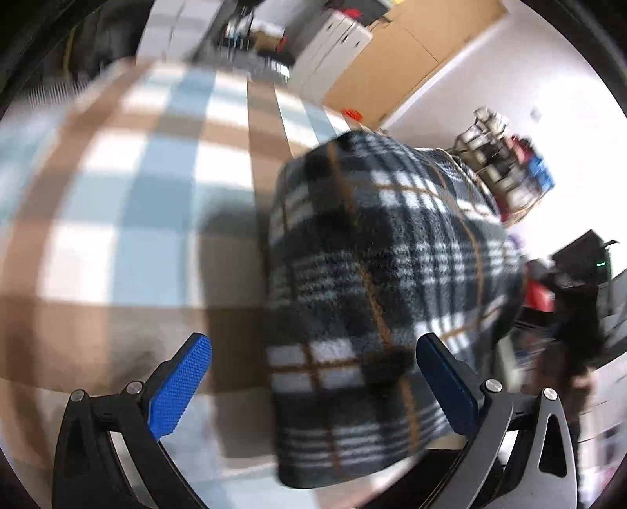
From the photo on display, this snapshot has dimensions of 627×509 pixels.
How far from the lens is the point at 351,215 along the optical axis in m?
0.100

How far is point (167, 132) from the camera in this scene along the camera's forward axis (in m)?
0.170

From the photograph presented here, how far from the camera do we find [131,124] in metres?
0.150

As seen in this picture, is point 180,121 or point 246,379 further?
point 180,121

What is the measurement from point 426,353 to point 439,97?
2.220 m

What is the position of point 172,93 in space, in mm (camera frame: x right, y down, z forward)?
(-175, -215, 199)

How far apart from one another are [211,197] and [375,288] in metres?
0.138

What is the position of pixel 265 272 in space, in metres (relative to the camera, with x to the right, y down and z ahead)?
(-0.033, 0.003, 0.162)

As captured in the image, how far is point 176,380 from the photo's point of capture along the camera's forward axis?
69 mm

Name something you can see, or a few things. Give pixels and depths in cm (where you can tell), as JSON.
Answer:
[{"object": "brown board", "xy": [412, 51]}, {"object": "dark plaid fleece garment", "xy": [388, 282], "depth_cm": 9.7}, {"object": "counter you see white cabinets", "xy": [337, 47]}]

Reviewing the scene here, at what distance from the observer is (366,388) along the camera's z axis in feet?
0.303

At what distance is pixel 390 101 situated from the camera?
157.7 centimetres

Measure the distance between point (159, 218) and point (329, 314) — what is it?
127 millimetres

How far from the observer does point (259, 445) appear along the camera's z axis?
0.104 meters

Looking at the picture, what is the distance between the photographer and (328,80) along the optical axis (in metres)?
1.014

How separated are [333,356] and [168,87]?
349 millimetres

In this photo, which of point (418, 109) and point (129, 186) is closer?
point (129, 186)

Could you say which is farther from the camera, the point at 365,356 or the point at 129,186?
the point at 129,186
